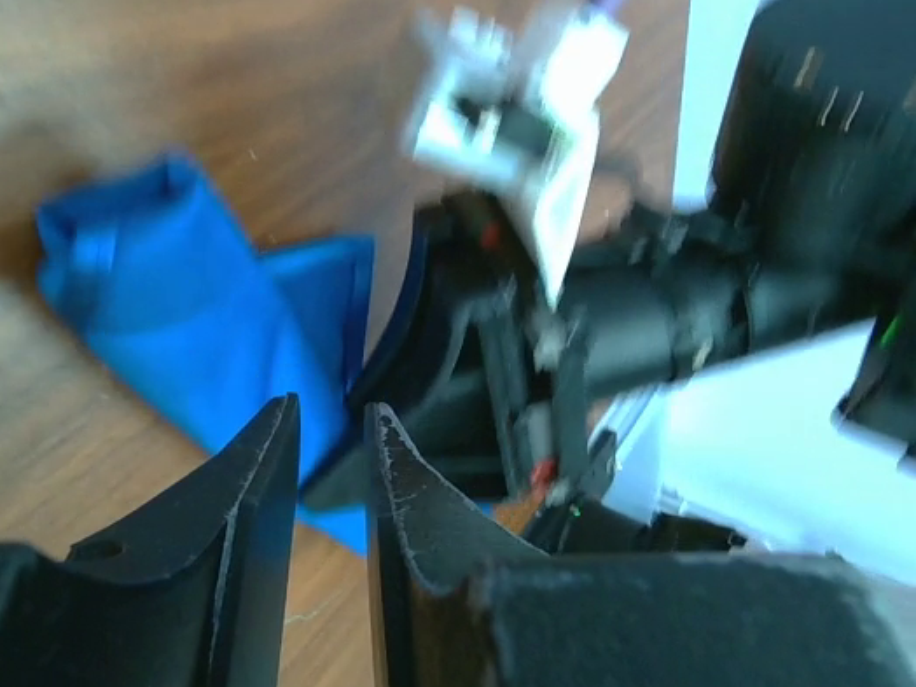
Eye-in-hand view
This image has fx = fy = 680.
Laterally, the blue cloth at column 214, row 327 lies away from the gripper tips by 3.6cm left.
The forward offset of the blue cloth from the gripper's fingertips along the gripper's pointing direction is 4.5cm.
